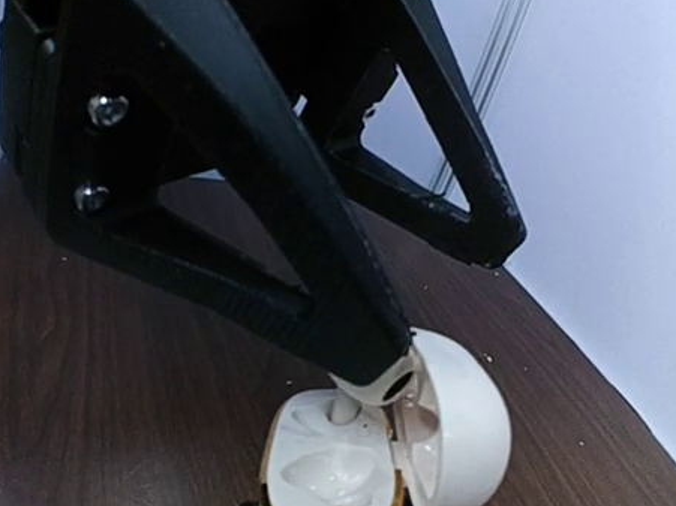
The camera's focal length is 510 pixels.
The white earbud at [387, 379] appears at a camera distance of 8.1 centimeters.
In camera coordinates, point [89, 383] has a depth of 33.5 centimeters.
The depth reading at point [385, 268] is 62.4 centimeters.
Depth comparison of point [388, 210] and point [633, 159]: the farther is point [633, 159].
